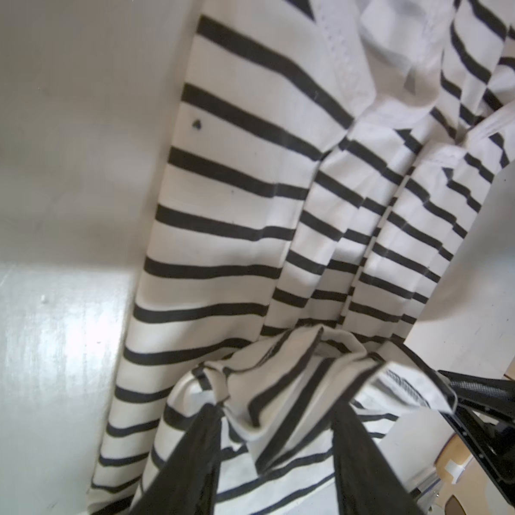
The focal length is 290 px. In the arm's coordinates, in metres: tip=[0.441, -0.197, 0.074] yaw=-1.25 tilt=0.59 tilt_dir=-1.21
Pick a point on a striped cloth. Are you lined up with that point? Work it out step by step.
Striped cloth: pixel (337, 156)
Spot straight below the gripper: (213, 334)
Gap right in the picture ≈ 0.062 m
Gap up in the picture ≈ 0.070 m
Picture right, in the arm's axes = (cos(yaw), sin(yaw)) = (cos(-1.25), sin(-1.25)) = (0.315, -0.949)
Picture up, in the arm's axes = (-sin(yaw), cos(yaw)) = (0.949, 0.315)
Move = gap right × picture right + gap up × picture up = 0.062 × (0.315, -0.949) + 0.070 × (0.949, 0.315) = (0.086, -0.037) m
Goal = tip + move = (0.441, -0.197) + (0.086, -0.037) = (0.527, -0.234) m
Distance to move = √(0.086² + (-0.037)²) = 0.094 m
Lined up (within 0.02 m)? 0.094 ≥ 0.02, so no
